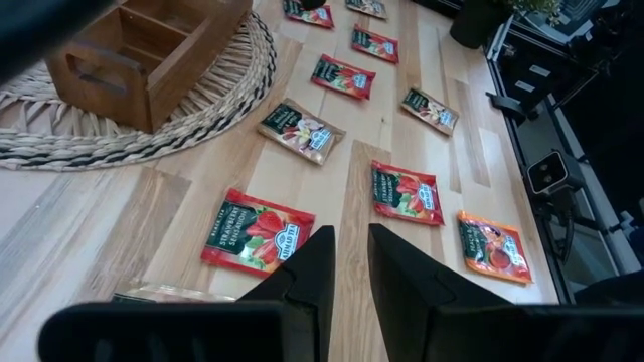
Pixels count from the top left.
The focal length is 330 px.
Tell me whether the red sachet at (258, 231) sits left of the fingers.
yes
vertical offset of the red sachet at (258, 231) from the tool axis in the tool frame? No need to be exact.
3 in down
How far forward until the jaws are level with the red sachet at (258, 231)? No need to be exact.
~5 in
